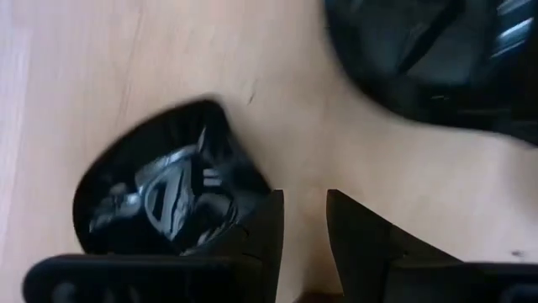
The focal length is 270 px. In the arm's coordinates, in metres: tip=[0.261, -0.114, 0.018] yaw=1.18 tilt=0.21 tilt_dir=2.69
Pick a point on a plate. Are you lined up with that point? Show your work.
Plate: at (239, 181)
Going straight down, the gripper lands at: (290, 184)
Gap right in the picture ≈ -0.023 m
Gap up in the picture ≈ 0.007 m
Picture right, in the arm's axes = (cos(yaw), sin(yaw)) = (cos(1.18), sin(1.18)) = (0.381, 0.925)
Picture up, in the arm's axes = (-sin(yaw), cos(yaw)) = (-0.925, 0.381)
Move = gap right · picture right + gap up · picture up = -0.023 · (0.381, 0.925) + 0.007 · (-0.925, 0.381) = (-0.015, -0.019) m
Target = tip + move = (0.261, -0.114) + (-0.015, -0.019) = (0.246, -0.133) m
Distance to move = √((-0.015)² + (-0.019)²) = 0.024 m
Lined up (within 0.02 m)? 0.024 ≥ 0.02, so no
